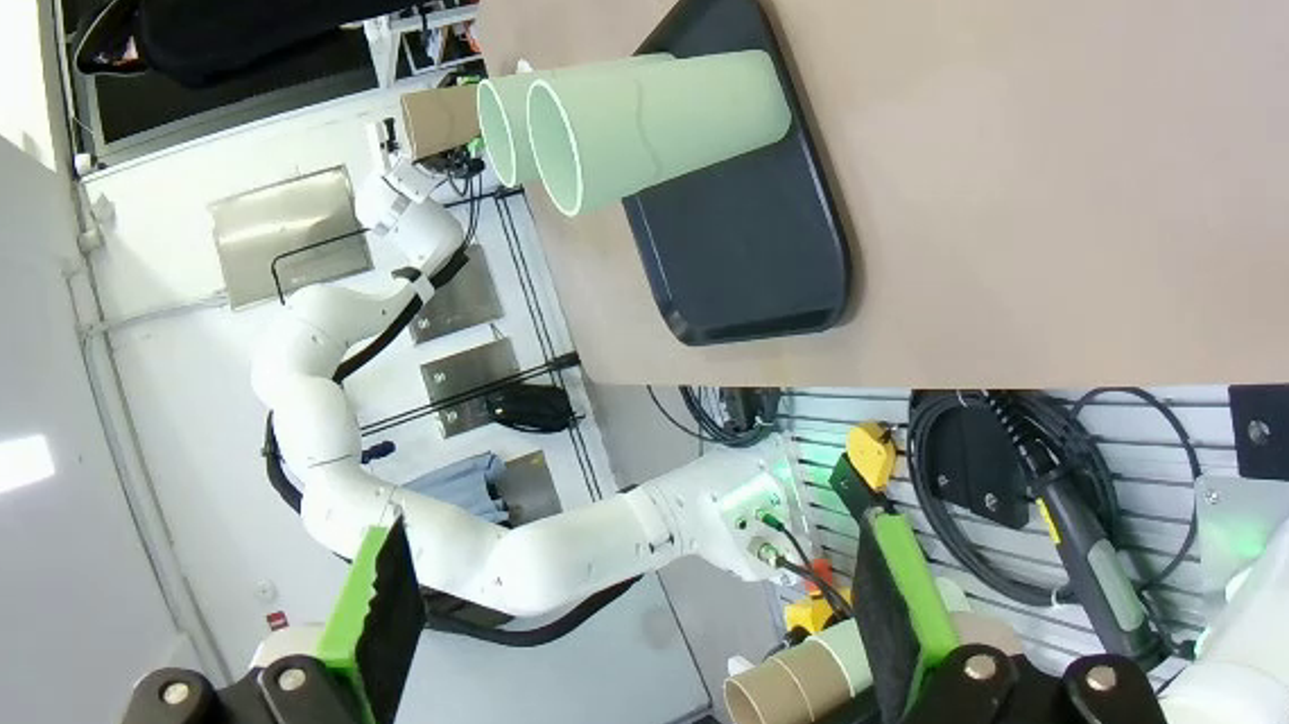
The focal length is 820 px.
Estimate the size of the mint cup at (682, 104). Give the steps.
Physical span ≈ 16.9 cm
Edge pixels: (534, 154), (777, 73)
Span in pixels = √((777 - 534)² + (154 - 73)²) = 256 px
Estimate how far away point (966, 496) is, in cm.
68.0
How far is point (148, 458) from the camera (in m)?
3.58
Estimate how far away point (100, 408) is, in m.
3.33
